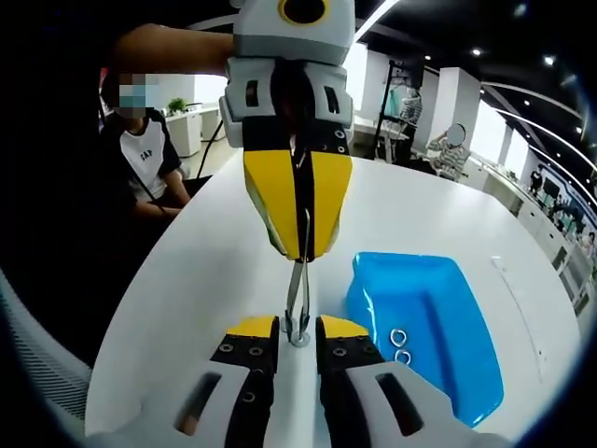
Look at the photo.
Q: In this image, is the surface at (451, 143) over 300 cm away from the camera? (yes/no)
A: no
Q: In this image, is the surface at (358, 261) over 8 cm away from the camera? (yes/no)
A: yes
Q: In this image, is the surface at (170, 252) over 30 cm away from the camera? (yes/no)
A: no
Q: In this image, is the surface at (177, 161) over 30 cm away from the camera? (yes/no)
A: yes
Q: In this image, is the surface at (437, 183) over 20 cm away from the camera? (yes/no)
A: yes
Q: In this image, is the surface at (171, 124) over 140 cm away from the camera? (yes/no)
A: yes
